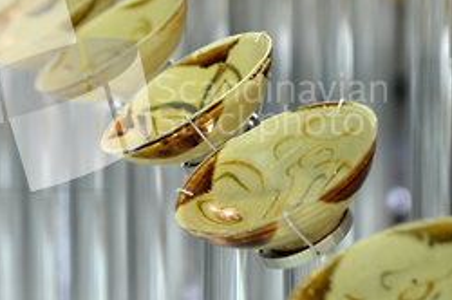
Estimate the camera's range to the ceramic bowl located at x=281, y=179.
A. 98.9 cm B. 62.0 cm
A

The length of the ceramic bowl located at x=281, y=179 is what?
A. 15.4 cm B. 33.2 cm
A

